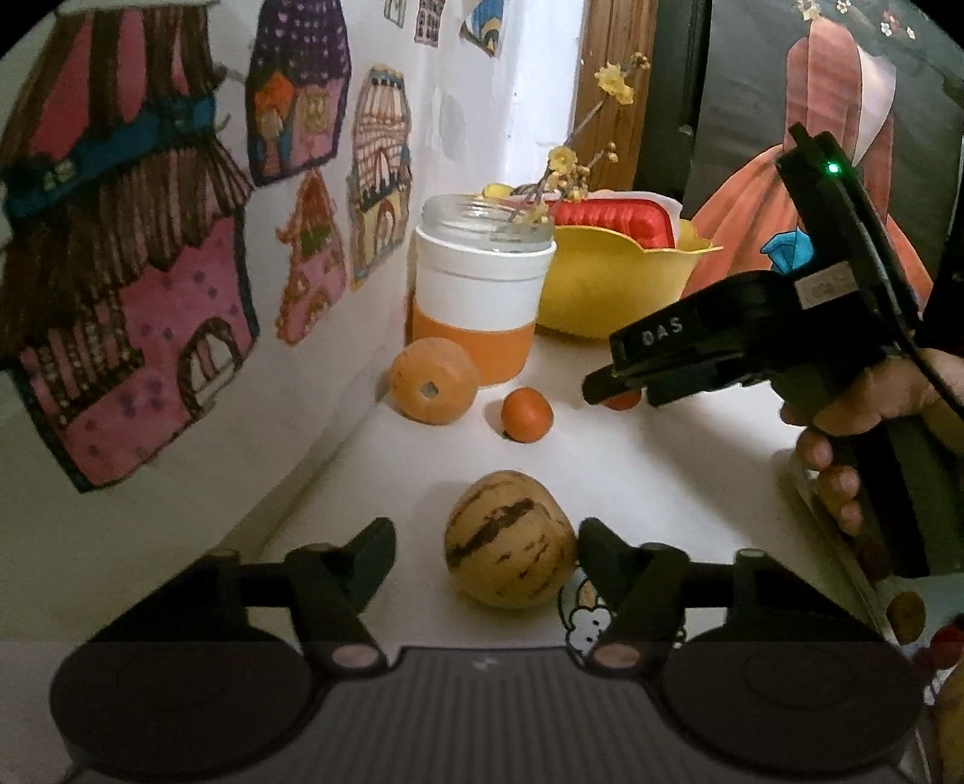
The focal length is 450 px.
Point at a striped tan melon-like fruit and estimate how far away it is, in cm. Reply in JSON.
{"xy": [510, 538], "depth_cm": 13.8}
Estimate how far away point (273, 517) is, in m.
0.168
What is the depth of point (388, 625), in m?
0.147
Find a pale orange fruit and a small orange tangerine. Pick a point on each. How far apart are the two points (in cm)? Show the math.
Pale orange fruit: pixel (432, 380), depth ≈ 23.1 cm
Small orange tangerine: pixel (526, 415), depth ≈ 23.4 cm
Offset across the image ≈ 5.2 cm
Depth offset = 23.4 - 23.1 = 0.3 cm
Straight-line distance = √(offset across the image² + depth offset²) = √(5.2² + 0.3²) = 5.2 cm
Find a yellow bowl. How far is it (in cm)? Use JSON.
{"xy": [615, 284], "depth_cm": 29.5}
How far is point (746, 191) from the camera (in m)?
0.563
